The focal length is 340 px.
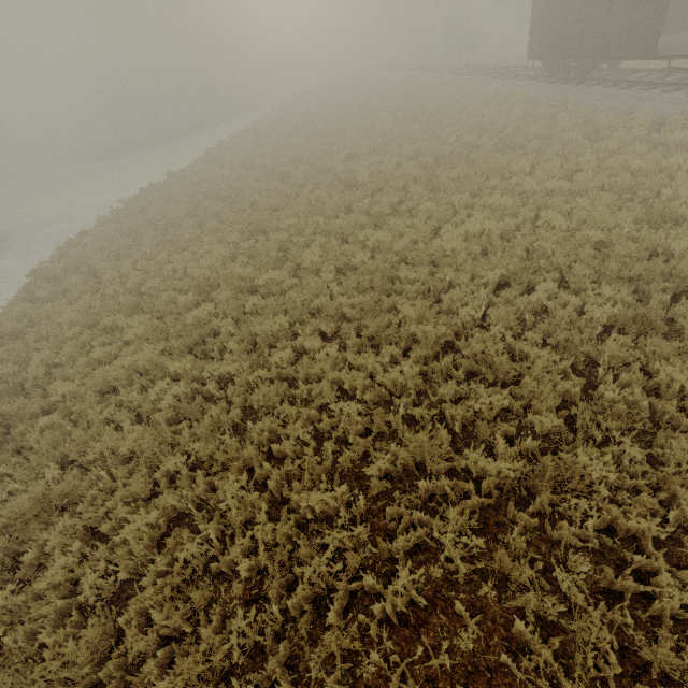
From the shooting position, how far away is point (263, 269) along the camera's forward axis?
10.5m

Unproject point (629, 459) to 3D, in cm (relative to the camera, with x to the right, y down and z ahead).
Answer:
(371, 150, 447)

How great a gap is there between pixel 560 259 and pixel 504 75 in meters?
22.4

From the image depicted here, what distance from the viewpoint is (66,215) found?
25453 millimetres

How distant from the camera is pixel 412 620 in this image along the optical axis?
139 inches

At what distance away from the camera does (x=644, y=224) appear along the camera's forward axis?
7641 millimetres

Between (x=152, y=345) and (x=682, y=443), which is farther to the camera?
(x=152, y=345)

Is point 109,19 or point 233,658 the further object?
point 109,19

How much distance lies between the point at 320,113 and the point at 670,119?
2569cm

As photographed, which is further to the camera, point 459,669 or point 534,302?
point 534,302

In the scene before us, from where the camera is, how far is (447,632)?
367 cm

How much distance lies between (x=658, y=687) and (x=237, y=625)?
13.3 ft

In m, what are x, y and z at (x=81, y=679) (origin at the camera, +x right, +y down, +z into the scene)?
(-2.98, 3.81, 3.90)

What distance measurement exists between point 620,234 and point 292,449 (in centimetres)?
835

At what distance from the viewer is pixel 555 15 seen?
52.3ft

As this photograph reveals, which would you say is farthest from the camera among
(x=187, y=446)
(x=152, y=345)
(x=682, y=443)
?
(x=152, y=345)

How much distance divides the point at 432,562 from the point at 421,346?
3388mm

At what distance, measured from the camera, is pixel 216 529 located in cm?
496

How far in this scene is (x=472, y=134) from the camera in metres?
14.6

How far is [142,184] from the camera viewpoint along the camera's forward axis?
28594mm

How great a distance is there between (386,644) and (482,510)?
6.17 ft

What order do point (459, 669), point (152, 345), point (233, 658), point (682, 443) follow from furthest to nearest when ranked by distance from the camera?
1. point (152, 345)
2. point (682, 443)
3. point (233, 658)
4. point (459, 669)

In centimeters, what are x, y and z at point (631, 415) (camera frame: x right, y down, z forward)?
(385, 96, 461)
